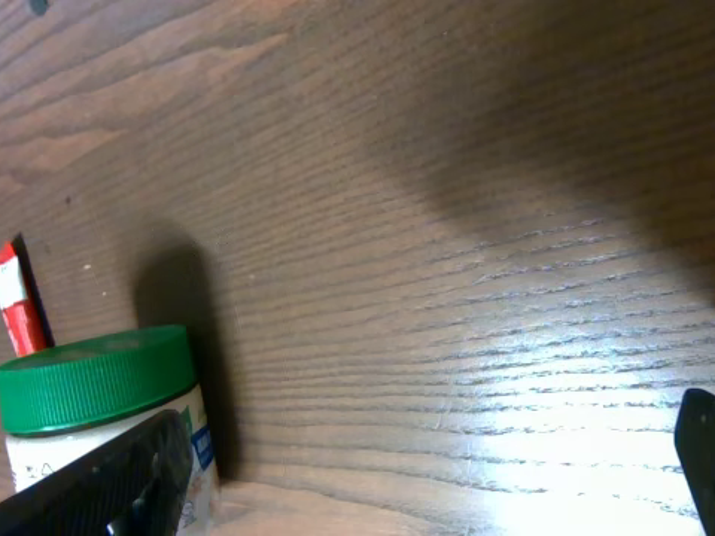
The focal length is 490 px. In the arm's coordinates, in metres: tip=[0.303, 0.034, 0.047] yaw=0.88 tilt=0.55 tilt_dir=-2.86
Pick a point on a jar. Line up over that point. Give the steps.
Jar: at (85, 387)
Going straight down, the gripper lands at: (511, 356)
Error right in the picture: about -0.137 m
Error up in the picture: about -0.018 m
Picture right, in the arm's axes = (cos(yaw), sin(yaw)) = (cos(0.88), sin(0.88)) = (0.637, 0.771)
Picture up, in the arm's axes = (-sin(yaw), cos(yaw)) = (-0.771, 0.637)
Move = error right * picture right + error up * picture up = -0.137 * (0.637, 0.771) + (-0.018) * (-0.771, 0.637) = (-0.073, -0.117) m
New position = tip + move = (0.303, 0.034) + (-0.073, -0.117) = (0.230, -0.083) m
Distance to move = sqrt((-0.073)^2 + (-0.117)^2) = 0.138 m
Already lined up (within 0.02 m)? 0.138 >= 0.02, so no
